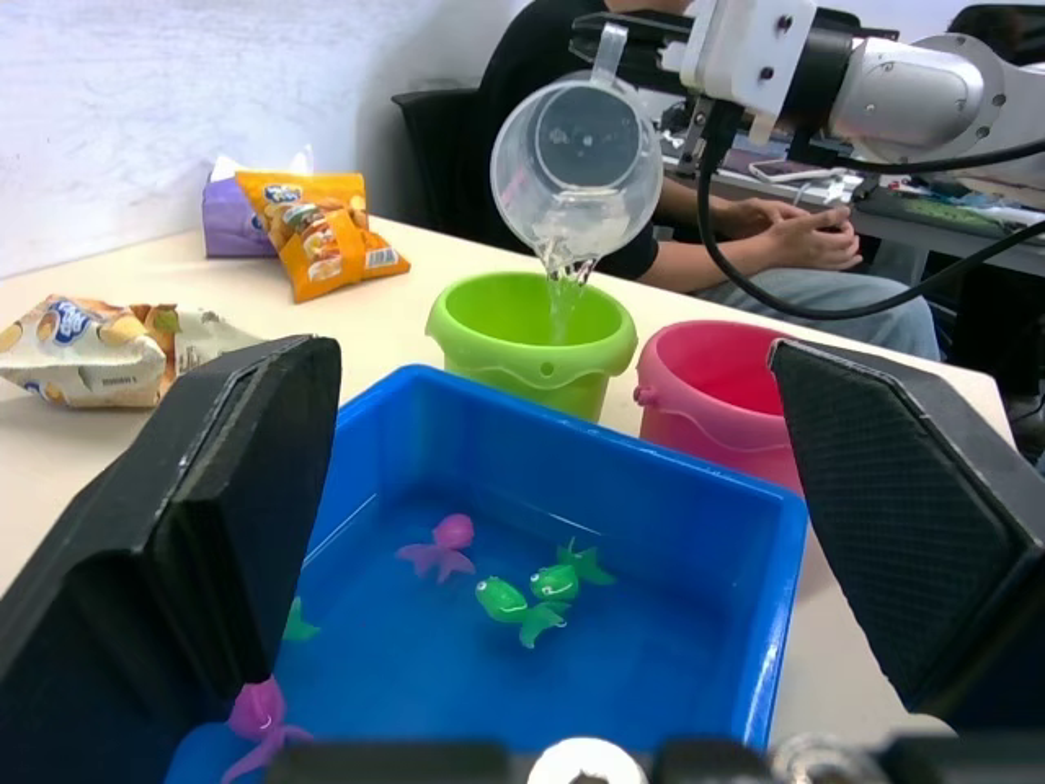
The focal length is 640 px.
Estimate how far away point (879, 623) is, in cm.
7.2
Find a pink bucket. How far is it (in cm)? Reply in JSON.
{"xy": [712, 407], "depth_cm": 29.1}
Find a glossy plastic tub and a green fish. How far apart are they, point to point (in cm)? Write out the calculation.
Glossy plastic tub: at (670, 652), depth ≈ 26.0 cm
Green fish: at (506, 605), depth ≈ 26.4 cm
Gap across the image ≈ 6.9 cm
Depth gap = 26.4 − 26.0 = 0.4 cm
Straight-line distance = √(gap across the image² + depth gap²) = √(6.9² + 0.4²) = 6.9 cm
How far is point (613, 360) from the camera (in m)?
0.331
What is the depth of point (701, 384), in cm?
36.7
